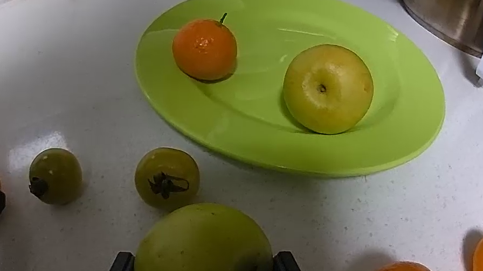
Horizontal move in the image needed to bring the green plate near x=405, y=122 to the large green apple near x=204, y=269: left.
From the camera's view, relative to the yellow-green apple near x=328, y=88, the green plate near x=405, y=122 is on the right.
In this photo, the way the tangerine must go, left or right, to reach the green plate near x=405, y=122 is right.
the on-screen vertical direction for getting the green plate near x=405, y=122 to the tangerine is up
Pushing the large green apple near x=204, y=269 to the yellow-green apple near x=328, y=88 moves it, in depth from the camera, farther
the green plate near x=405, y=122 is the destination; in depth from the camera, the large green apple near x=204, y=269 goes farther
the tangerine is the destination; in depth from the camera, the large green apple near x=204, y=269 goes farther
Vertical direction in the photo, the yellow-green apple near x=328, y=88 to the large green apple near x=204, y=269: down.
